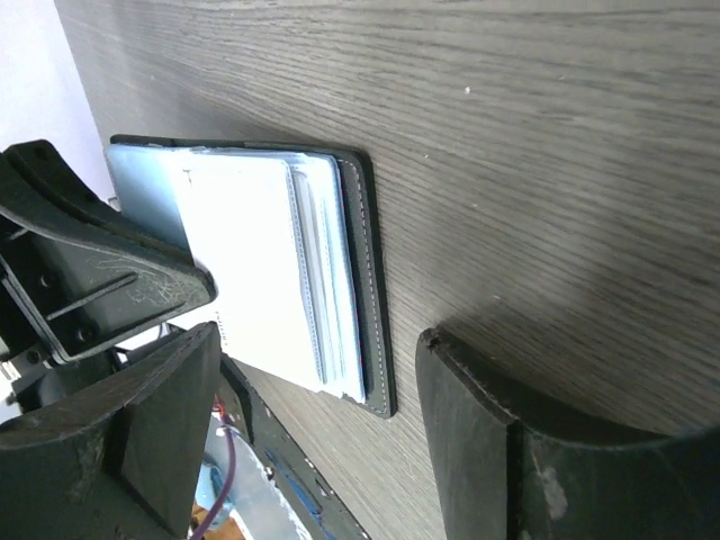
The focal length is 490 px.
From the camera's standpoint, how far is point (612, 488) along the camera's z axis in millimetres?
53

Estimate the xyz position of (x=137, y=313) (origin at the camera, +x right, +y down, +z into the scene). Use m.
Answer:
(-0.101, 0.020, 0.213)

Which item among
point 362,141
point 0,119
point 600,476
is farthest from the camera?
point 0,119

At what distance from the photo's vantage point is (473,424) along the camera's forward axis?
95 millimetres

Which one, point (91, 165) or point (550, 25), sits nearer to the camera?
point (550, 25)

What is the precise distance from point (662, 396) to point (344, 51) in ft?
0.359

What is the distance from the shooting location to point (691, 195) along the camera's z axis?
0.256ft

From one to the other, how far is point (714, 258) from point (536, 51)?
0.149 ft

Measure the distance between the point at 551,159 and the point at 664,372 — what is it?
45 mm

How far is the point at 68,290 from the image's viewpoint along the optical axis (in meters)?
0.214

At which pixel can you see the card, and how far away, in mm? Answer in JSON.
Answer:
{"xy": [237, 258], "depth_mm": 190}

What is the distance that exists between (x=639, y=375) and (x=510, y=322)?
30mm

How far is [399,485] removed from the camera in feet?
0.691

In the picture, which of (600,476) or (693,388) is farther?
(693,388)

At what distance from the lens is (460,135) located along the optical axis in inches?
4.35

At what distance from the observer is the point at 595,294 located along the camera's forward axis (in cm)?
9.8

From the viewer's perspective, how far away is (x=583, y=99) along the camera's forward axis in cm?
8.6

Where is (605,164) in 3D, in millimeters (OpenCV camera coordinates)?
(42, -18, 87)
